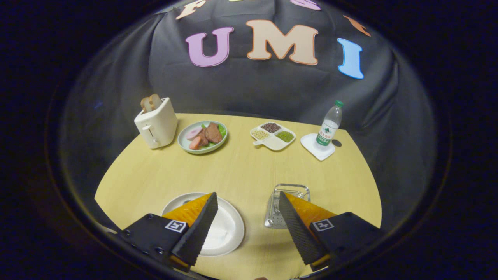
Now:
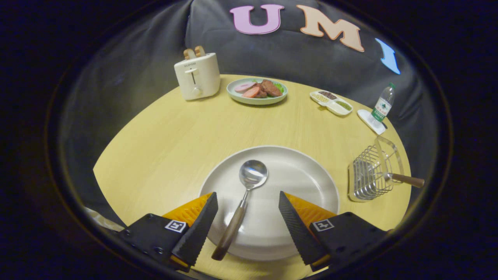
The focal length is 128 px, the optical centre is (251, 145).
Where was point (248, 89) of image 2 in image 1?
[195, 137]
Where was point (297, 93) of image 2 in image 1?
[239, 132]
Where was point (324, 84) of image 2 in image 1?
[275, 110]
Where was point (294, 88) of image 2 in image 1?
[240, 125]
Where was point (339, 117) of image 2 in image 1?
[276, 152]
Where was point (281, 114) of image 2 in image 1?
[219, 160]
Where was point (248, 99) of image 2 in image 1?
[192, 151]
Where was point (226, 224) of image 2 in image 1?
hidden
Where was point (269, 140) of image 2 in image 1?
[205, 186]
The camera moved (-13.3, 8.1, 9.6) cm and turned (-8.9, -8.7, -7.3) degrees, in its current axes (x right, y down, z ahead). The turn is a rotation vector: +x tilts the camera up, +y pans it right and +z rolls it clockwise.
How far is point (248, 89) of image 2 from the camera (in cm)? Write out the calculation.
In image 1: (195, 137)
Lens distortion: too large to triangulate
Depth by eye ≈ 40.6 cm
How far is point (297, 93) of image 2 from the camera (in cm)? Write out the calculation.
In image 1: (239, 132)
Lens distortion: too large to triangulate
Depth by eye ≈ 43.9 cm
